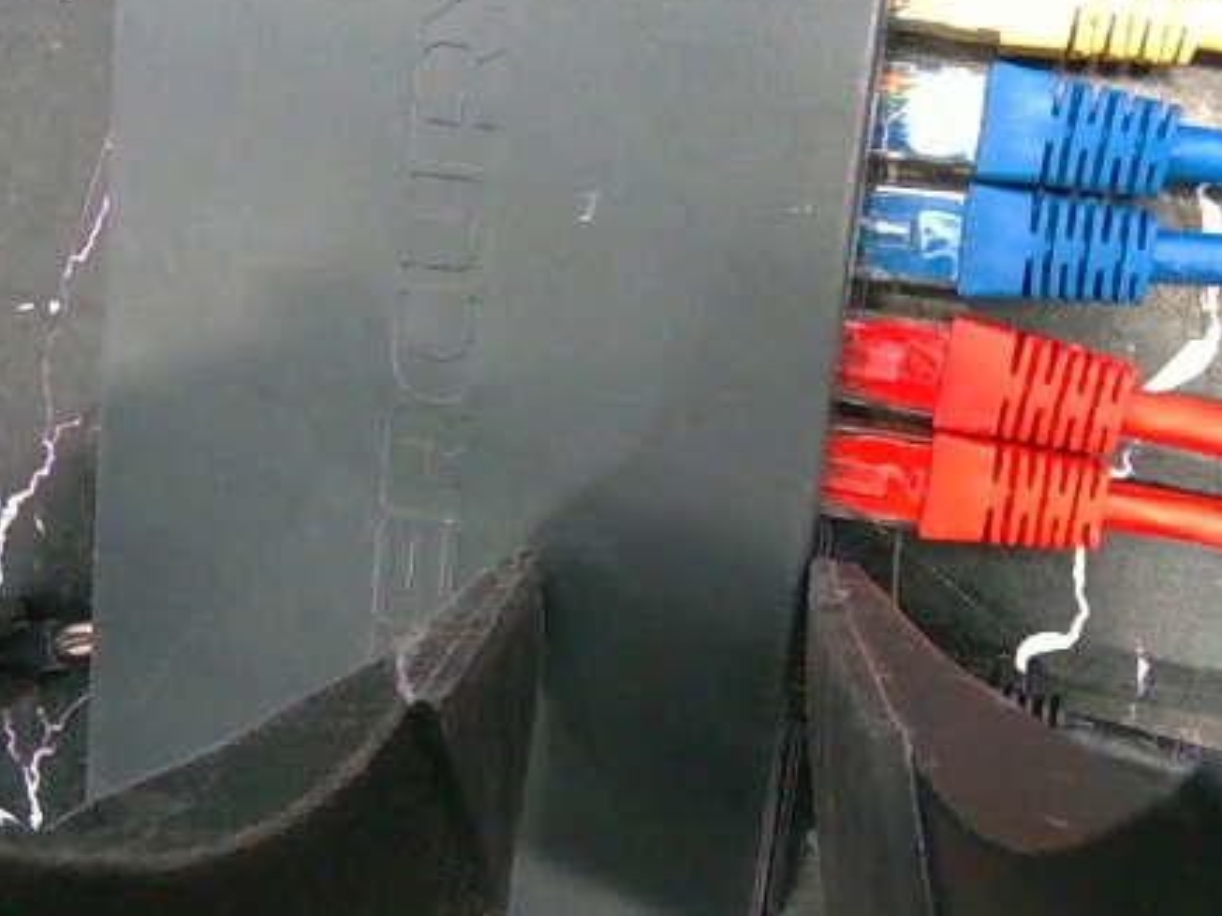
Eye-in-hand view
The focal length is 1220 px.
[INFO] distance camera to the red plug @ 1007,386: 6 inches
